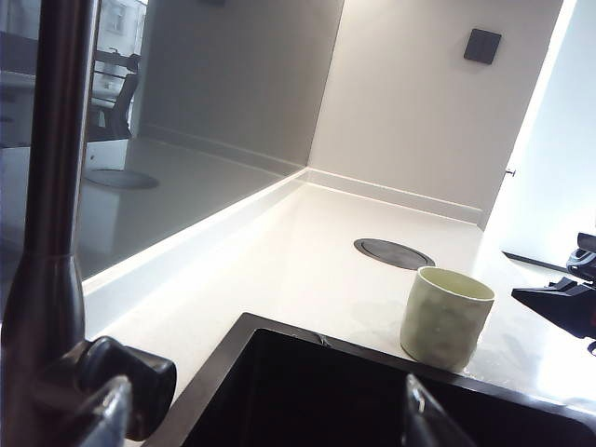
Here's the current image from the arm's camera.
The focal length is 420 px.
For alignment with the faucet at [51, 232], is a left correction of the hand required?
Yes
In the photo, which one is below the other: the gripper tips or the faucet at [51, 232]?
The gripper tips
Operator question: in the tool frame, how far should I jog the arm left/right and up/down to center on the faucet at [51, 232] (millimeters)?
119mm left, 27mm down
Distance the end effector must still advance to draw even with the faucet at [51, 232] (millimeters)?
About 118mm
